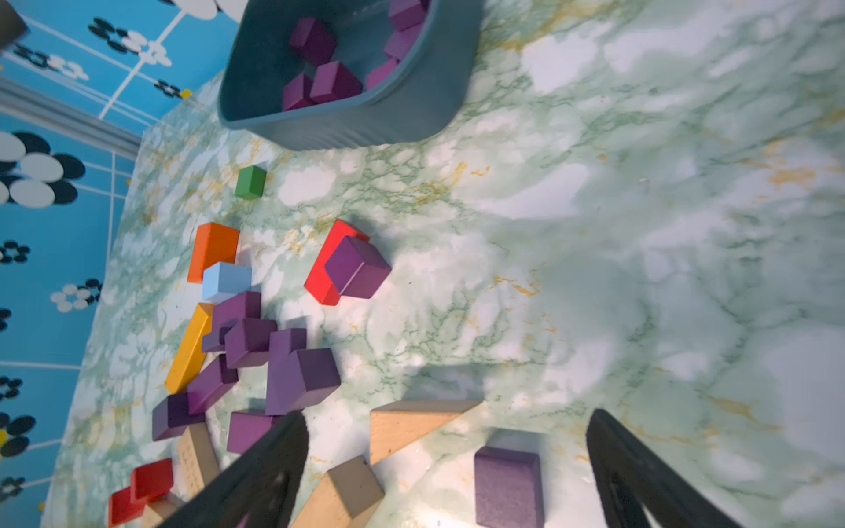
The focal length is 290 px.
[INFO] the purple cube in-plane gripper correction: right 0.032 m; down 0.065 m
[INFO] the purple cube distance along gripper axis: 0.019 m
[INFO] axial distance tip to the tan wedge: 0.039 m
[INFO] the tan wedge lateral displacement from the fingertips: left 0.015 m
